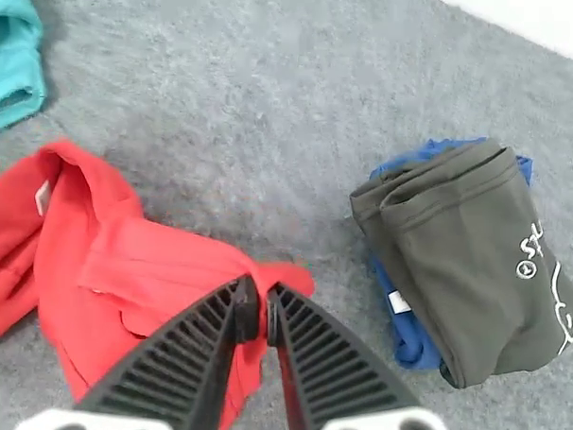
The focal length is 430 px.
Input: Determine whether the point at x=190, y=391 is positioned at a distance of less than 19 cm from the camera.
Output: Yes
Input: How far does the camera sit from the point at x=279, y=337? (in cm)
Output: 11.5
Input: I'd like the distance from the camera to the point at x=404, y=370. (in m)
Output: 0.316
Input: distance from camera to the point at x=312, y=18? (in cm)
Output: 38.6
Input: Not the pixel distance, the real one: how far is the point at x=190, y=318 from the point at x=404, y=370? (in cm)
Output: 25.1
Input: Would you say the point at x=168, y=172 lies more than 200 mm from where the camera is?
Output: Yes
